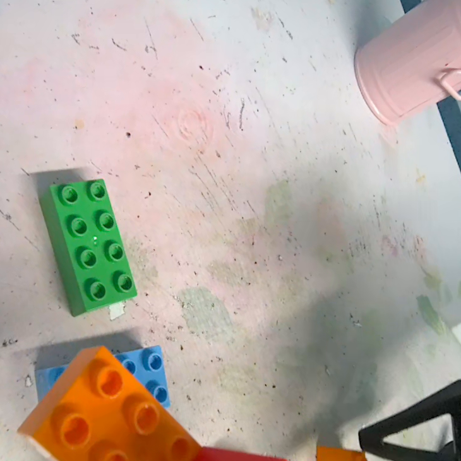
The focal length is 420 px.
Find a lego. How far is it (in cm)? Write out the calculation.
Position in the image: (79, 218)
Endpoints: (69, 184), (105, 306)
Apparent size = sqrt((105 - 69)^2 + (306 - 184)^2) = 127 px
Real size: about 6.2 cm
Distance from the camera = focal length * real size / apparent size = 420 * 6.2 / 127 = 20.5 cm
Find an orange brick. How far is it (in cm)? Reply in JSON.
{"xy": [101, 424], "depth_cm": 12.0}
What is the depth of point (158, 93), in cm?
29.3
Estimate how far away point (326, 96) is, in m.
0.414
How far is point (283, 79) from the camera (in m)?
0.379
